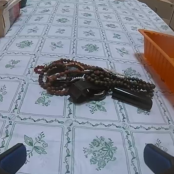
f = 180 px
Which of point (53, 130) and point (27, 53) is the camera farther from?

point (27, 53)

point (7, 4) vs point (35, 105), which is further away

point (7, 4)

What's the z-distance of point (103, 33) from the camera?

about 52.8 cm

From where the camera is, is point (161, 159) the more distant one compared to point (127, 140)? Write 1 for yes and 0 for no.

0

